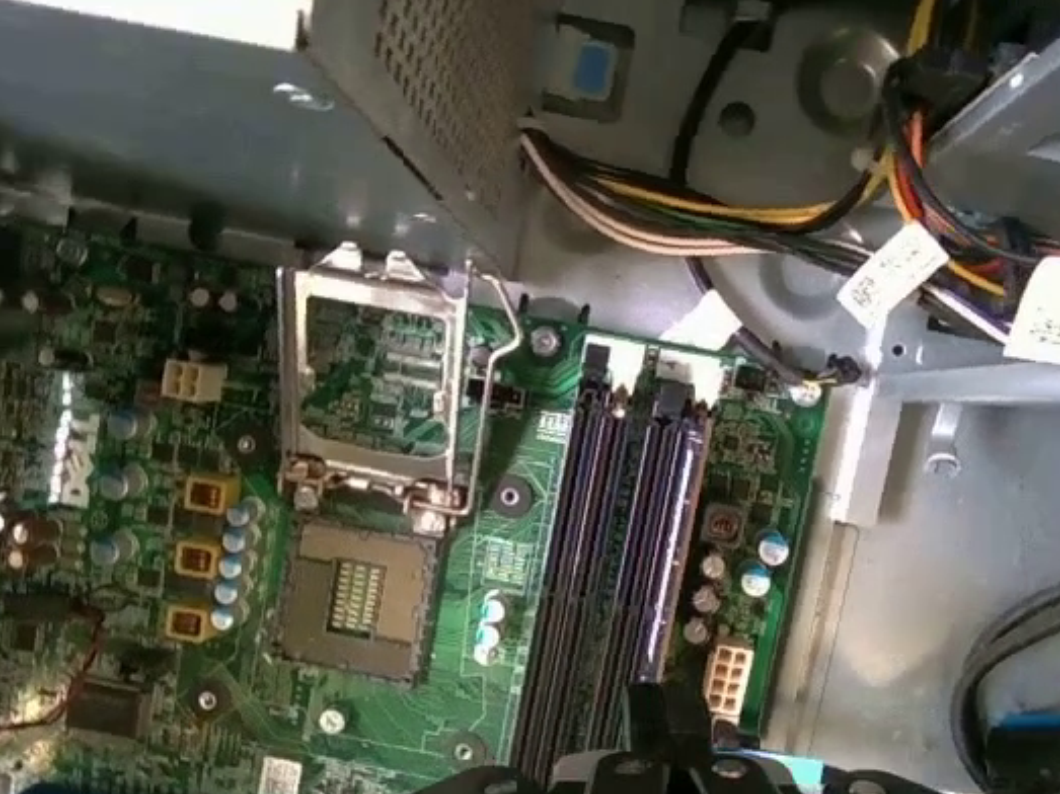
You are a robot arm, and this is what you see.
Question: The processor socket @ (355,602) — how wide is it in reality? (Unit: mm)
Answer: 40 mm.

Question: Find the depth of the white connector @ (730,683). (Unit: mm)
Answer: 218 mm.

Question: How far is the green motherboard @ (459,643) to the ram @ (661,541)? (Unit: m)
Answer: 0.065 m.

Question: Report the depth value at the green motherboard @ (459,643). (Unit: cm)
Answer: 22.7 cm.

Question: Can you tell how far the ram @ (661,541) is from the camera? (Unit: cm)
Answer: 21.7 cm.

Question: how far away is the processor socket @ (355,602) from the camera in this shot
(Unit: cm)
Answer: 22.5 cm.

